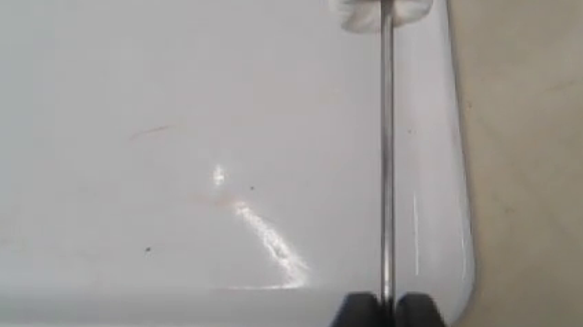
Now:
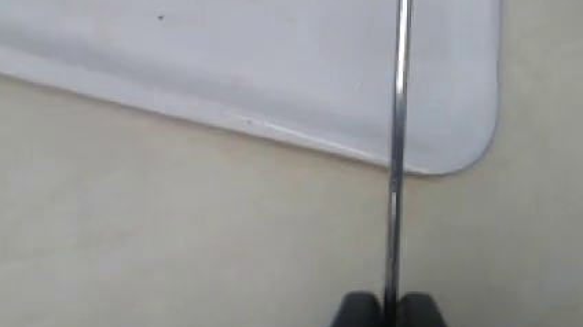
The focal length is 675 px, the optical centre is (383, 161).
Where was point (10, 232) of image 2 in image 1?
out of view
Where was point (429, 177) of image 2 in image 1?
out of view
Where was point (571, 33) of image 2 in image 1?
[538, 159]
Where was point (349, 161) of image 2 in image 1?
out of view
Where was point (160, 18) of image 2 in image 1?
[146, 254]
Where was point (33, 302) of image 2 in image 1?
out of view
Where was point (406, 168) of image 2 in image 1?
out of view
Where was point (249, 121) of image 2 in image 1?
out of view
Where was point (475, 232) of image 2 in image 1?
out of view
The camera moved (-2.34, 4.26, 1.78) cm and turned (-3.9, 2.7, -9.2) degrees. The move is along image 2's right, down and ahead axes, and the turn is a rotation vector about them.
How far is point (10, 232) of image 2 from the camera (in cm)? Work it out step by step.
Same point in image 1: out of view, so can't triangulate
Depth ≈ 16.2 cm
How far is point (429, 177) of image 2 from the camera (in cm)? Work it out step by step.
Same point in image 1: out of view, so can't triangulate
Depth ≈ 22.9 cm
